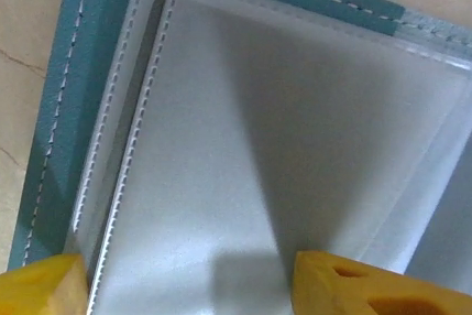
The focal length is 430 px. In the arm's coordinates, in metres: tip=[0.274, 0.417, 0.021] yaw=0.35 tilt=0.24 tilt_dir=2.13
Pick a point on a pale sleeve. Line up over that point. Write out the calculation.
Pale sleeve: at (188, 311)
Where the gripper would land: (190, 263)
Gap right in the picture ≈ -0.001 m
Gap up in the picture ≈ -0.014 m
Picture right, in the arm's axes = (cos(yaw), sin(yaw)) = (cos(0.35), sin(0.35)) = (0.939, 0.343)
Picture up, in the arm's axes = (-sin(yaw), cos(yaw)) = (-0.343, 0.939)
Move = gap right · picture right + gap up · picture up = -0.001 · (0.939, 0.343) + (-0.014) · (-0.343, 0.939) = (0.004, -0.013) m
Target = tip + move = (0.274, 0.417) + (0.004, -0.013) = (0.278, 0.404) m
Distance to move = √(0.004² + (-0.013)²) = 0.014 m
Already lined up (within 0.02 m)? 0.014 < 0.02, so yes
